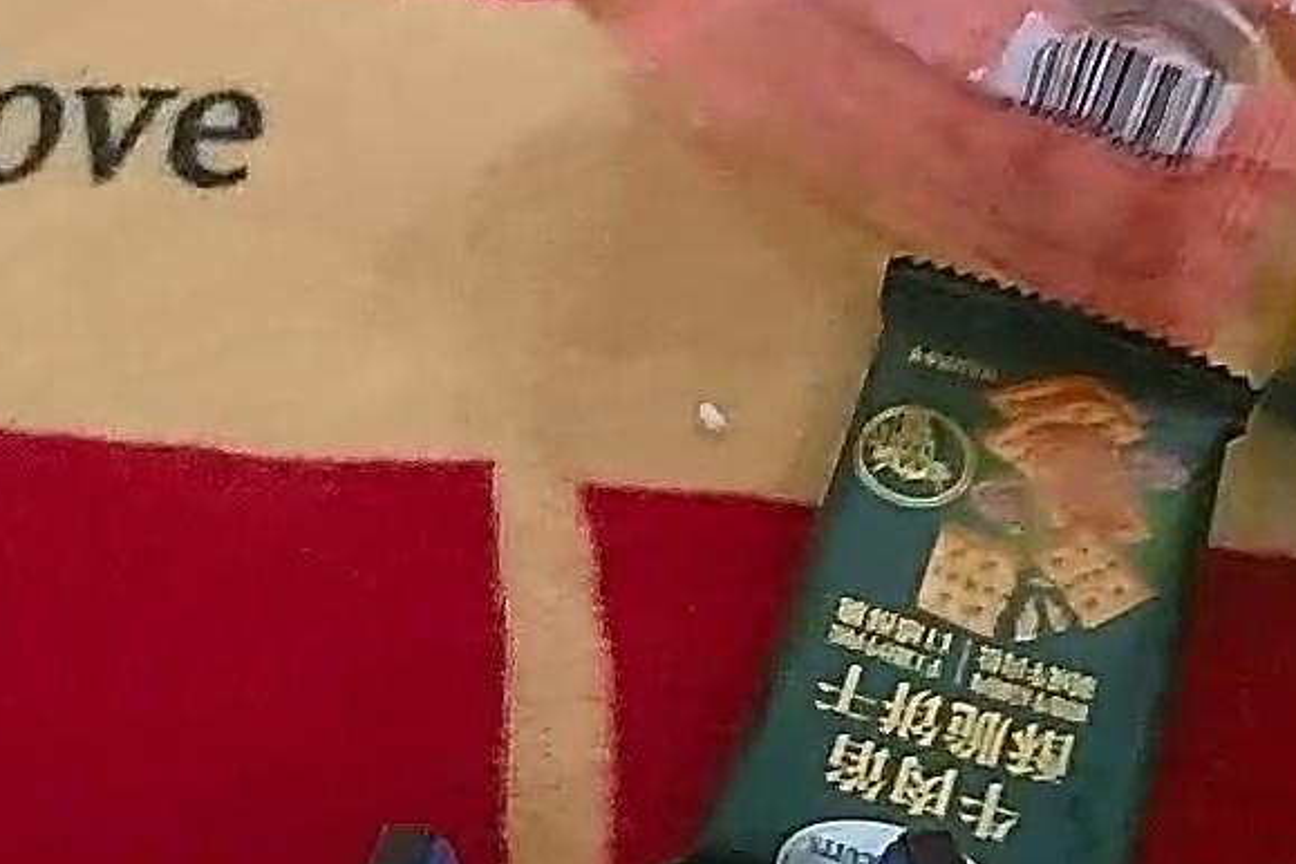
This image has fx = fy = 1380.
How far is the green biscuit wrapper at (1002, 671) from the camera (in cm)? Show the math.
Physical size ~ 4.4 cm
Endpoints: (798, 590), (1159, 734)
Apparent size = sqrt((1159 - 798)**2 + (734 - 590)**2) = 389 px
Distance from the camera = focal length * physical size / apparent size = 1380 * 4.4 / 389 = 15.6 cm
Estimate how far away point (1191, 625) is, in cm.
16.6
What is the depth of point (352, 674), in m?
0.152
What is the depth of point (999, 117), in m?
0.164
